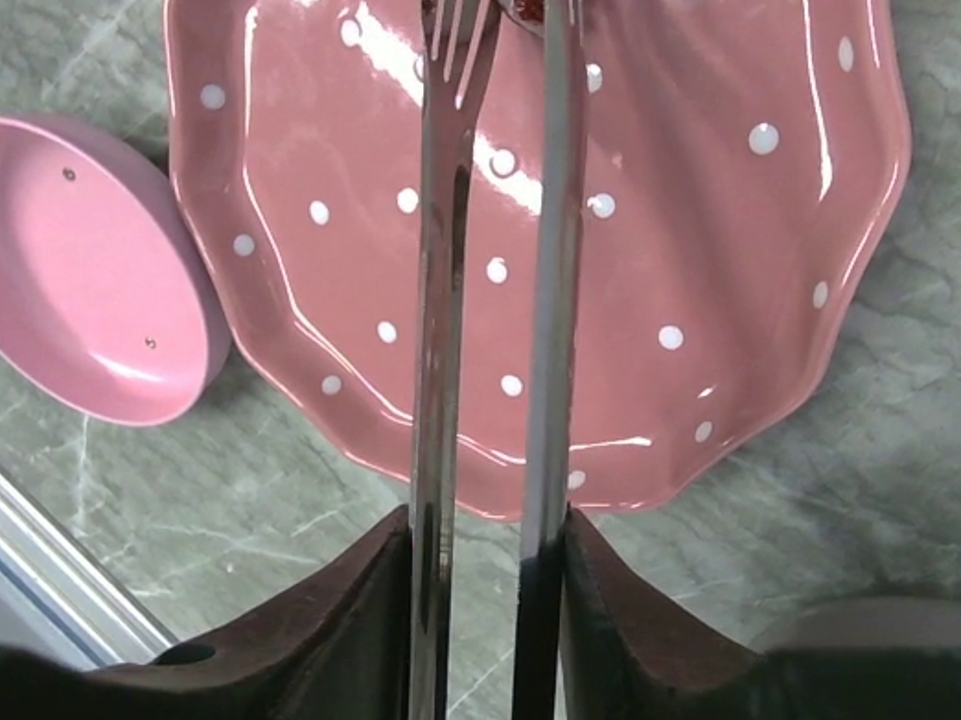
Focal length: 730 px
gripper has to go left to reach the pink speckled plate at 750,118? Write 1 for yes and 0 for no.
0
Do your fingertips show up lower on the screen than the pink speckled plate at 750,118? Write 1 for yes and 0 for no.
1.
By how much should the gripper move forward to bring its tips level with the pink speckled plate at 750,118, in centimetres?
7.8 centimetres forward.
